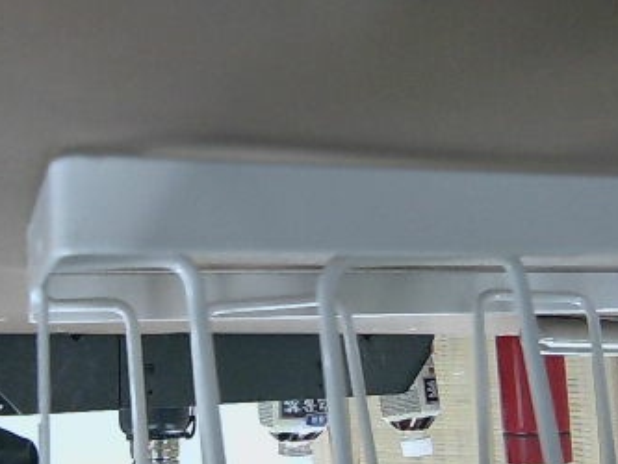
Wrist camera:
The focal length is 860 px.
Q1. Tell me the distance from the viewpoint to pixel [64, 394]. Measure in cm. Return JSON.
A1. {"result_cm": 50.2}

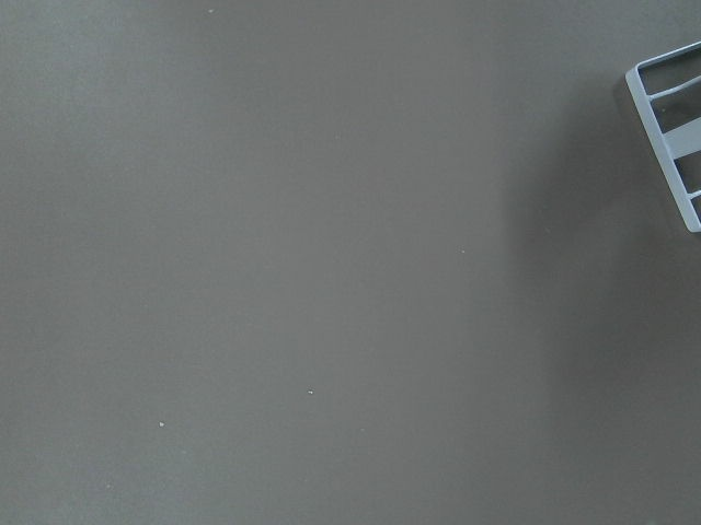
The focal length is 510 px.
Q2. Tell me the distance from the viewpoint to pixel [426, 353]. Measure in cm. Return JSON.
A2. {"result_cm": 37.2}

